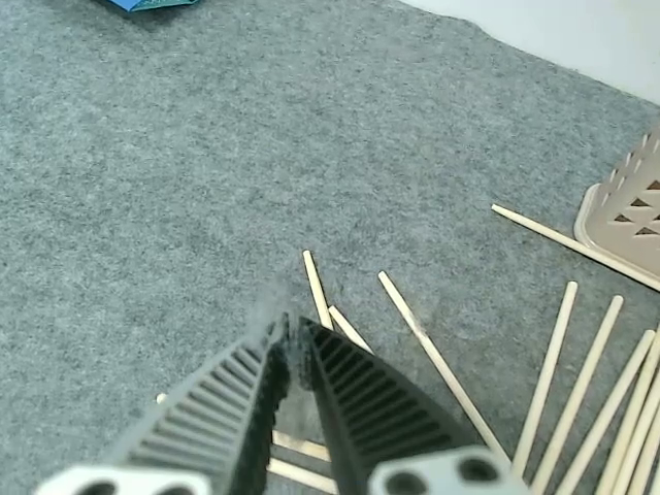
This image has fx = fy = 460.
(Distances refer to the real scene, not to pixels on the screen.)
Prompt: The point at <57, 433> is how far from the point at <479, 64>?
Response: About 40.7cm

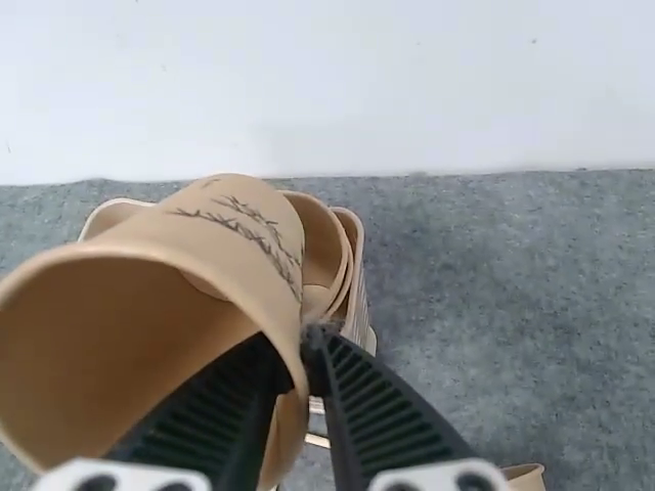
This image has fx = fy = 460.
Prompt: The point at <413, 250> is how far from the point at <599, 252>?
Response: About 14.2cm

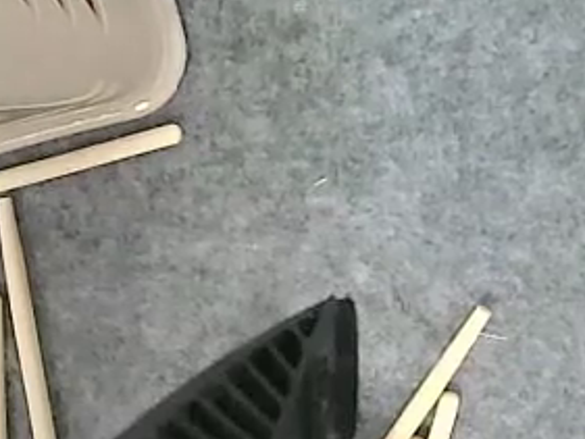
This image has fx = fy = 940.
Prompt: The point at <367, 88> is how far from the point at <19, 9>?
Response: About 9.5cm

